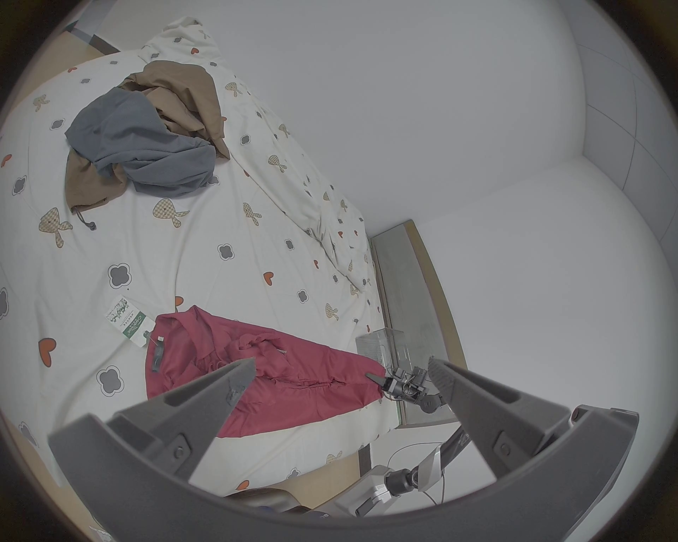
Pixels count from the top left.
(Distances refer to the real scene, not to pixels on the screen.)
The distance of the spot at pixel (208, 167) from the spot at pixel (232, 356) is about 17.0 inches.
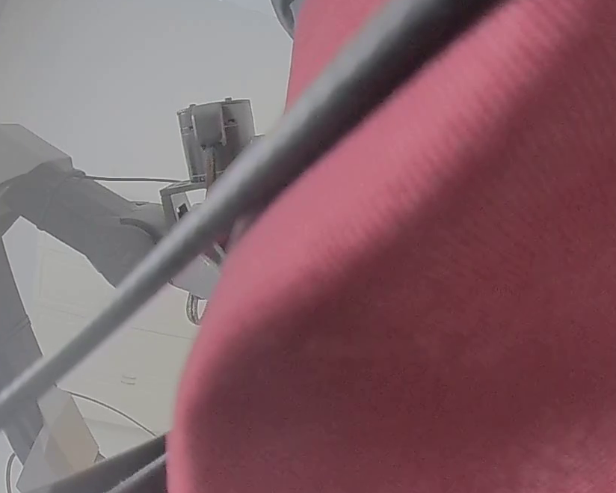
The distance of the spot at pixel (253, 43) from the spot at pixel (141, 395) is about 114.6 inches.
